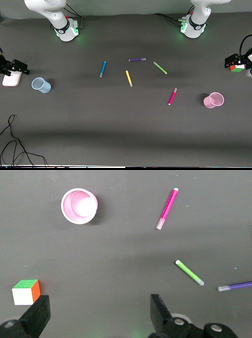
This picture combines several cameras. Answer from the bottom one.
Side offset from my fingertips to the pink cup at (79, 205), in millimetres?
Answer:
left 88 mm
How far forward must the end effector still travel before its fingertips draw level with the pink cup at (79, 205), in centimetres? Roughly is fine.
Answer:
38 cm
